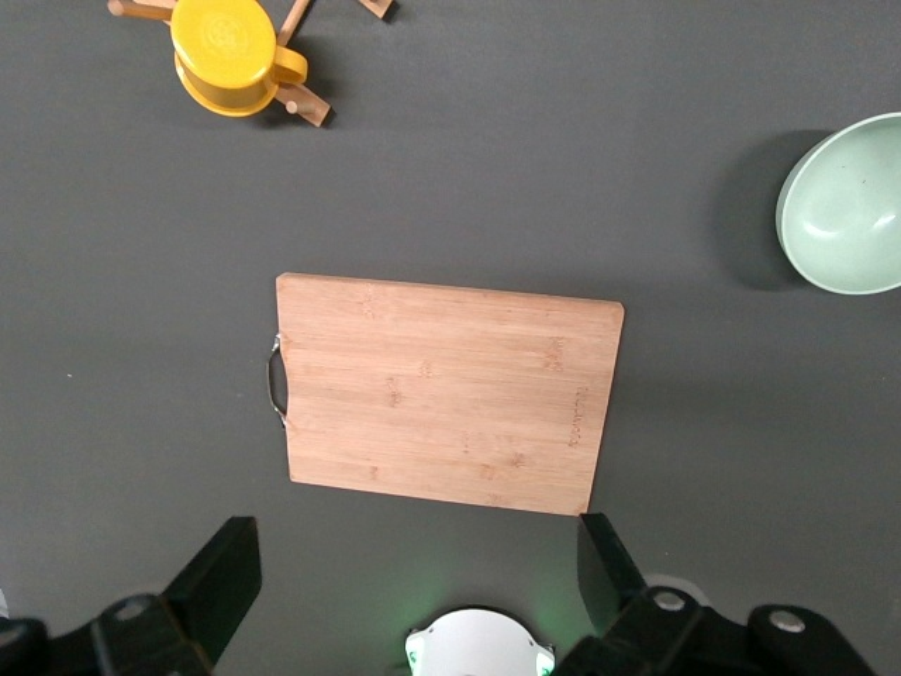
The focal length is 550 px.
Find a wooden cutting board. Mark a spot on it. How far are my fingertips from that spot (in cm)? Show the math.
Where the fingertips would meet: pixel (420, 550), depth ≈ 16.4 cm
Wooden cutting board: pixel (437, 393), depth ≈ 55.3 cm
Ahead = object depth − fingertip depth = 55.3 − 16.4 = 38.9 cm
Right of the fingertips ≈ -0.7 cm
Down from the fingertips ≈ -1.2 cm
Total distance = √(ahead² + right² + down²) = √(38.9² + (-0.7)² + (-1.2)²) = 38.9 cm
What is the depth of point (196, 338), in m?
0.57
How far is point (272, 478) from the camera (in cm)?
62.9
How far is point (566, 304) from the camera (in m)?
0.51
